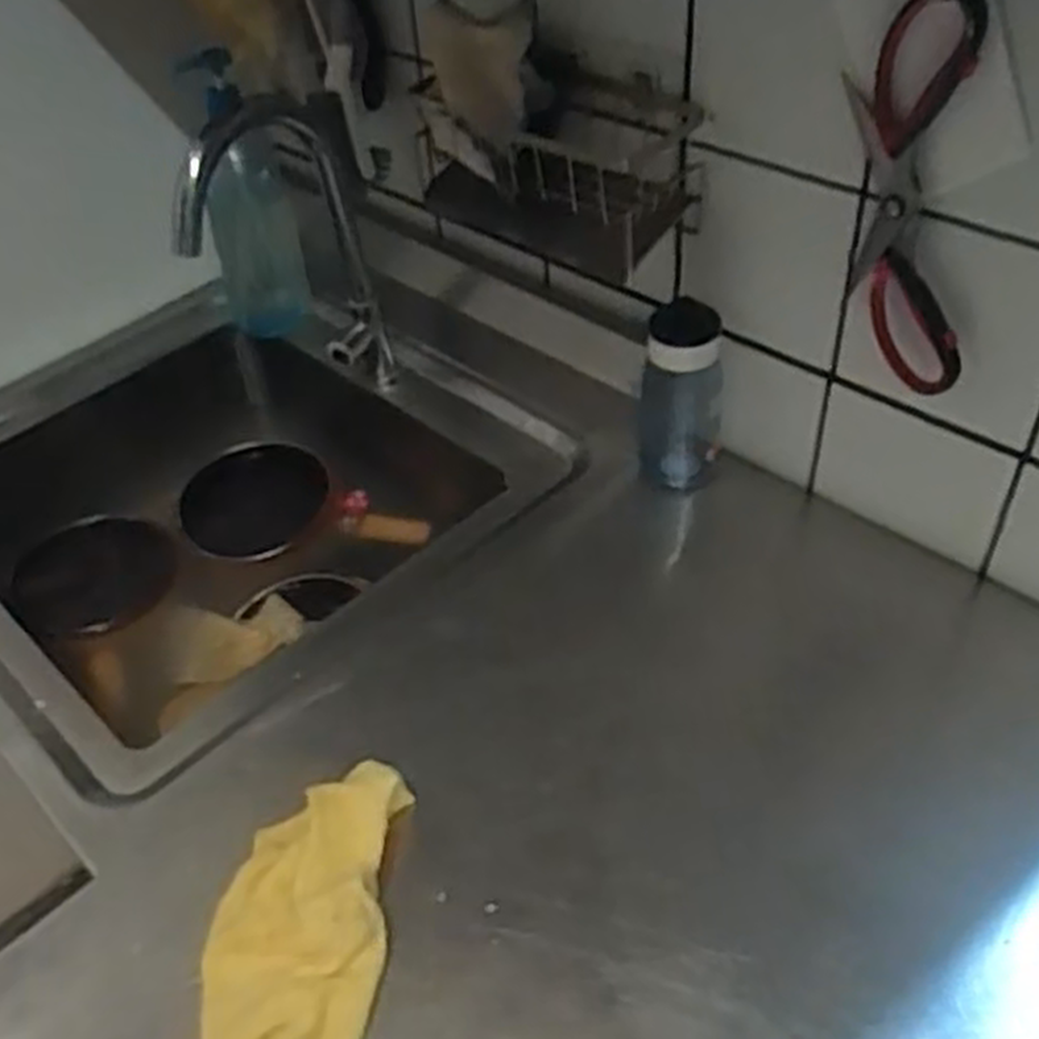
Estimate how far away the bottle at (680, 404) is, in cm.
88.3
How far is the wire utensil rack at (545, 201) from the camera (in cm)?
85.4
